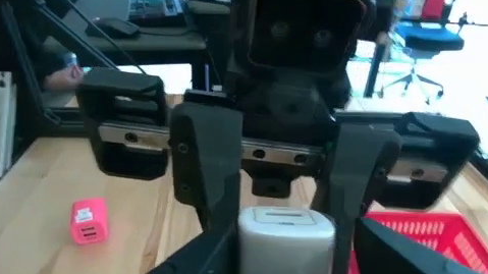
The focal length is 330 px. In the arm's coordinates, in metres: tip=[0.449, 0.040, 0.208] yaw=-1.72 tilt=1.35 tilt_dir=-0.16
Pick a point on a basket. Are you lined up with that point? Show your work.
Basket: at (440, 229)
Where the gripper would land, going straight down: (300, 228)
Offset right in the image ≈ 0.194 m
Offset up in the image ≈ 0.199 m
Image right, in the arm's axes = (cos(yaw), sin(yaw)) = (cos(-1.72), sin(-1.72)) = (-0.149, -0.989)
Image up, in the arm's axes = (-sin(yaw), cos(yaw)) = (0.989, -0.149)
Move = offset right * image right + offset up * image up = 0.194 * (-0.149, -0.989) + 0.199 * (0.989, -0.149) = (0.168, -0.222) m
New position = tip + move = (0.449, 0.040) + (0.168, -0.222) = (0.617, -0.182) m
Length of the move = sqrt(0.168^2 + (-0.222)^2) = 0.278 m
Lined up (within 0.02 m)? 0.278 >= 0.02, so no
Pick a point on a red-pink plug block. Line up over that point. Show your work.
Red-pink plug block: at (90, 223)
Where the gripper would land, going straight down: (300, 228)
Offset right in the image ≈ -0.199 m
Offset up in the image ≈ 0.187 m
Image right, in the arm's axes = (cos(yaw), sin(yaw)) = (cos(-1.72), sin(-1.72)) = (-0.149, -0.989)
Image up, in the arm's axes = (-sin(yaw), cos(yaw)) = (0.989, -0.149)
Move = offset right * image right + offset up * image up = -0.199 * (-0.149, -0.989) + 0.187 * (0.989, -0.149) = (0.215, 0.169) m
New position = tip + move = (0.449, 0.040) + (0.215, 0.169) = (0.664, 0.209) m
Length of the move = sqrt(0.215^2 + 0.169^2) = 0.273 m
Lined up before moving (within 0.02 m)? 0.273 >= 0.02, so no
